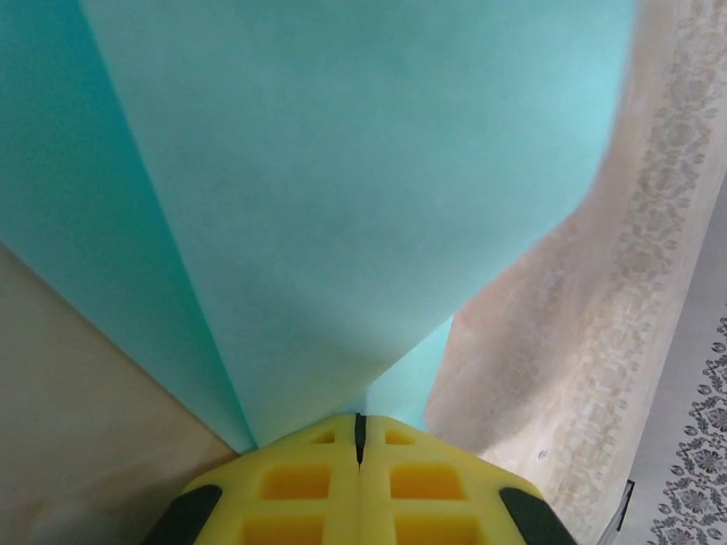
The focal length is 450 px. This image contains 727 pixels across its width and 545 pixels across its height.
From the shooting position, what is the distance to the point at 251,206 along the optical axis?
0.066 metres

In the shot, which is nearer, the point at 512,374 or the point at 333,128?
the point at 333,128

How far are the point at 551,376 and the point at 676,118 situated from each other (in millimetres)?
177

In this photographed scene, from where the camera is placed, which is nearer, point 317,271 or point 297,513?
point 297,513

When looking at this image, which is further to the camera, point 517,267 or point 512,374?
point 512,374

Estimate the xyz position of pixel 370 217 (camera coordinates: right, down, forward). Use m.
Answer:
(0.003, -0.011, 0.086)

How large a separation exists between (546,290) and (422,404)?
0.257 ft

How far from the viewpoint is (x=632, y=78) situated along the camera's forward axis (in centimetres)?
17.9

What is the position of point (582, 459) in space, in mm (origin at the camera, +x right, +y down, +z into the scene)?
(154, 125, 302)

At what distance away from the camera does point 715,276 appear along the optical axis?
578 millimetres

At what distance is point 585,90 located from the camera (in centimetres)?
15.0

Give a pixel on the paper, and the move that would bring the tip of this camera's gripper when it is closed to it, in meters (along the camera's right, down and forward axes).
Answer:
[364, 169], offset (0.001, -0.054, -0.013)

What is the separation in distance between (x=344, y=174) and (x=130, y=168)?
0.036 m

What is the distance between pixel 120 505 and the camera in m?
0.062

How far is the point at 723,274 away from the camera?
0.572 meters

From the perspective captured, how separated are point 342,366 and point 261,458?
0.025m

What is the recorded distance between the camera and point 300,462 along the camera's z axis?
0.235ft

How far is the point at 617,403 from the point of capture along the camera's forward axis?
353 mm
